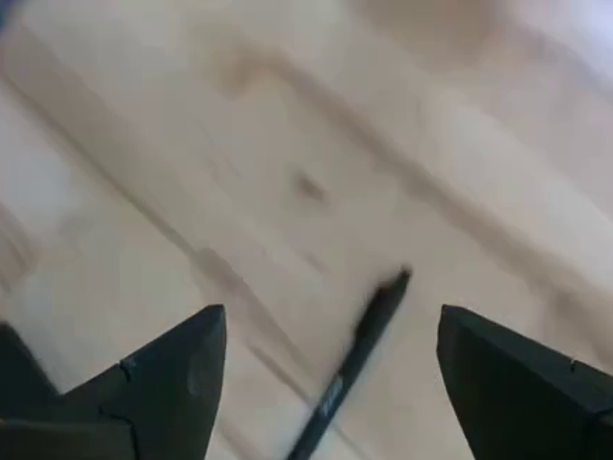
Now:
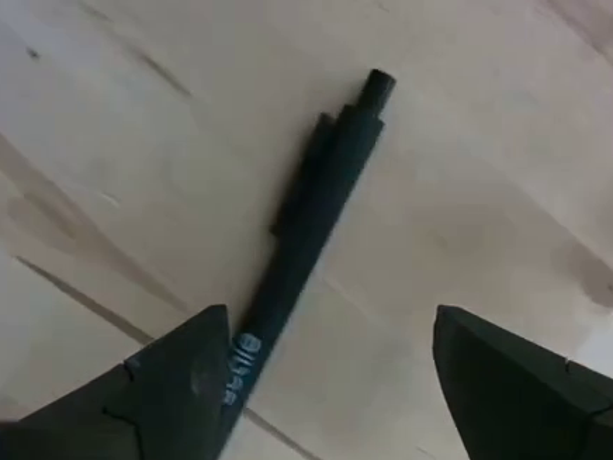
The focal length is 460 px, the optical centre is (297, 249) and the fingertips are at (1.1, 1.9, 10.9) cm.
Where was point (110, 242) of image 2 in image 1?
[283, 330]
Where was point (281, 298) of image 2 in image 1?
[357, 361]
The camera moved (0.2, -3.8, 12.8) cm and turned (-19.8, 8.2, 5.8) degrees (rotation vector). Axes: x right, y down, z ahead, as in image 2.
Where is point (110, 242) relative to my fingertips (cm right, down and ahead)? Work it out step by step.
In image 1: (283, 330)
Lens distortion: small
Corrected for the turn = (283, 330) rotated by (19.8, -8.2, -5.8) degrees = (216, 174)
Disparity in x = 216 - 110 = 106 px
Pixels from centre = 216 - 297 = -81 px
Depth = (focal length · move right - pixels from centre · move ahead) / disparity = (460 · 0.2 - (-81) · 12.8) / 106 = (92 - (-1036.8)) / 106 = 1128.8 / 106 = 10.6 cm
Right of the camera = (x - centre x) · depth / focal length = (110 - 297) · 10.6 / 460 = -4.3 cm
Down from the camera = (y - centre y) · depth / focal length = (242 - 249) · 10.6 / 460 = -0.2 cm
Offset = (right, down, depth) - fingertips = (-4.3, -0.2, 10.6) - (1.1, 1.9, 10.9) = (-5.4, -2.1, -0.3) cm
Is that point where the fingertips would close? no
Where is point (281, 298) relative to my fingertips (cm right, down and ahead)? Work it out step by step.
In image 1: (357, 361)
Lens distortion: small
Corrected for the turn = (357, 361) rotated by (19.8, -8.2, -5.8) degrees = (292, 196)
Disparity in y = 196 - 298 = -102 px
Pixels from centre = 196 - 249 = -53 px
Depth = (focal length · move down - pixels from centre · move ahead) / disparity = (460 · (-3.8) - (-53) · 12.8) / (-102) = (-1748 - (-678.4)) / (-102) = -1069.6 / (-102) = 10.5 cm
Right of the camera = (x - centre x) · depth / focal length = (281 - 297) · 10.5 / 460 = -0.4 cm
Down from the camera = (y - centre y) · depth / focal length = (298 - 249) · 10.5 / 460 = 1.1 cm
Offset = (right, down, depth) - fingertips = (-0.4, 1.1, 10.5) - (1.1, 1.9, 10.9) = (-1.5, -0.8, -0.4) cm
Is that point where the fingertips would close? yes
